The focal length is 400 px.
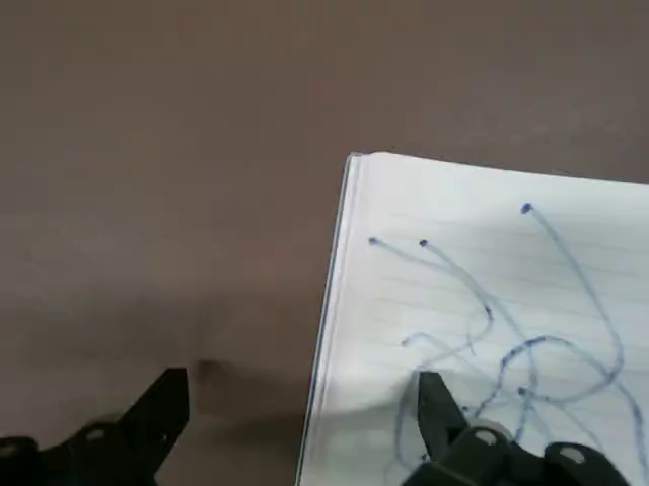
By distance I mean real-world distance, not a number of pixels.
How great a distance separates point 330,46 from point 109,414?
0.566 feet

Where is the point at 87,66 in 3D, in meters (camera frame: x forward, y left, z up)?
(0.160, 0.098, 0.075)

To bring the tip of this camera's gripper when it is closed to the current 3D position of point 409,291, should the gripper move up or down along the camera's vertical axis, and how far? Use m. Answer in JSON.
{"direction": "up", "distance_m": 0.035}

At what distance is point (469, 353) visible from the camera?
144 mm

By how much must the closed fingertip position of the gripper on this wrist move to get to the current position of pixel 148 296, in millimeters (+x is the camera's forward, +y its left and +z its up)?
(1, 63, 31)

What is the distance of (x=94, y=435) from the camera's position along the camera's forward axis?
0.10m

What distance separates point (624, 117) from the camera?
0.14 m

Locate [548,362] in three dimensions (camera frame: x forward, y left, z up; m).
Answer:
(0.141, -0.080, -0.041)

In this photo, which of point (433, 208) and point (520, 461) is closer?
point (520, 461)

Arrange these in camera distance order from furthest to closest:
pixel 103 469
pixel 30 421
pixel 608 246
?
pixel 30 421, pixel 608 246, pixel 103 469

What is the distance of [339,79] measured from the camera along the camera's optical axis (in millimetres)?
152

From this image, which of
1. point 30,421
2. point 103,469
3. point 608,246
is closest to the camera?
point 103,469

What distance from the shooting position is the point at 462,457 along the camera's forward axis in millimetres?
88

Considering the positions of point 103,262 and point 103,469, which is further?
point 103,262

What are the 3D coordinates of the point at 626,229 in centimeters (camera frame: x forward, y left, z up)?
(13.9, -10.7, 0.7)

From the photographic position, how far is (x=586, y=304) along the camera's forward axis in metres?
0.14

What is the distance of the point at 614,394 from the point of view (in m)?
0.14

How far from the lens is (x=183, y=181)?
0.514ft

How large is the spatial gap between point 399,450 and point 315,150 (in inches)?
4.65

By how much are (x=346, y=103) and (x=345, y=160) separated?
22 millimetres

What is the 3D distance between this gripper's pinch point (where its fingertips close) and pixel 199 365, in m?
0.04

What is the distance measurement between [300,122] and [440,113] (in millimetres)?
54

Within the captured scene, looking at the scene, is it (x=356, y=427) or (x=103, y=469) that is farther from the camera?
(x=356, y=427)

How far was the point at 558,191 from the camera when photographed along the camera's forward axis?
14.1 centimetres

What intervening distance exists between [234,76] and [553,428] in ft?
0.59

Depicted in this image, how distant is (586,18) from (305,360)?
16.6 centimetres

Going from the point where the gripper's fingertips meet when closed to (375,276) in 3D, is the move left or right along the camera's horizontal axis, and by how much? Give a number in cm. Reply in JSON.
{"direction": "right", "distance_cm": 2.7}
